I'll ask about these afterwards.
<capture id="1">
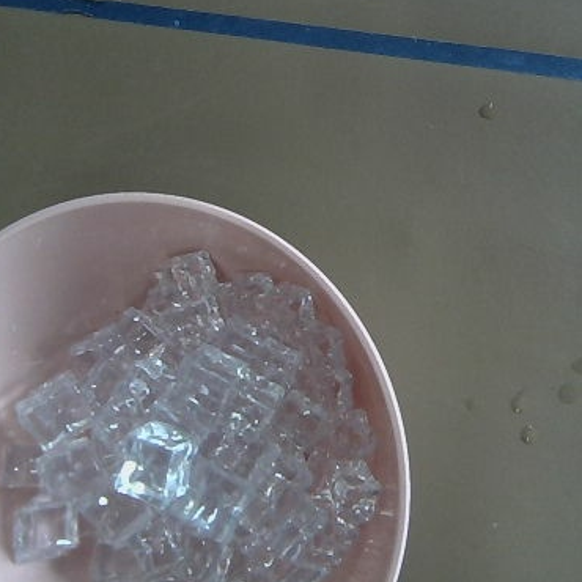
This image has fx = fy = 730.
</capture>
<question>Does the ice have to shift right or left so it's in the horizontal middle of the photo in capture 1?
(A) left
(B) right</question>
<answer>B</answer>
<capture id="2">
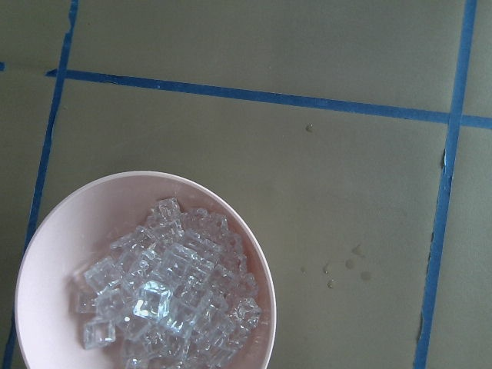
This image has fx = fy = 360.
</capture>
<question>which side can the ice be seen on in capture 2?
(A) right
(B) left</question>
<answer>B</answer>
